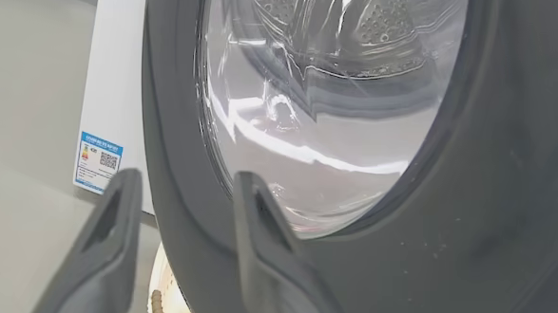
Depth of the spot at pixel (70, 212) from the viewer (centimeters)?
Approx. 63.1 cm
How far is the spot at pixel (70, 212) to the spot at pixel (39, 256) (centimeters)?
Approx. 8.3 cm
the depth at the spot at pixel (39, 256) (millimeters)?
Approx. 566 mm
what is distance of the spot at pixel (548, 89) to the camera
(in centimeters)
Approx. 16.8 cm
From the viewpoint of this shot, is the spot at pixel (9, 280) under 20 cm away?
No
